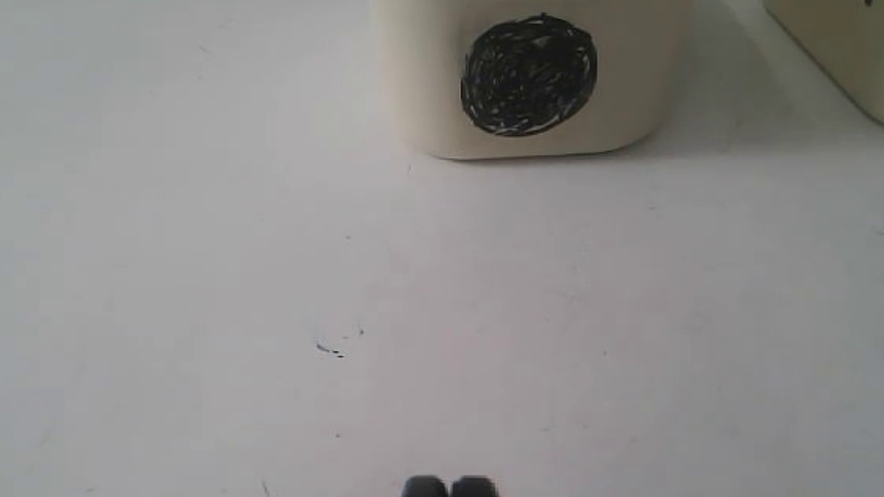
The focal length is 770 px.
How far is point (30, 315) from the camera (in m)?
0.348
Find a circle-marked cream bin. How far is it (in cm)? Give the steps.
Pixel: (543, 71)
Edge pixels: (386, 72), (673, 72)
Size in pixels = 673 - 386 = 287 px
Physical size ≈ 14.9 cm
Depth = focal length * physical size / size in pixels = 770 * 14.9 / 287 = 40.0 cm
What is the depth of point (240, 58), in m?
0.536
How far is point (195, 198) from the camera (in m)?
0.414
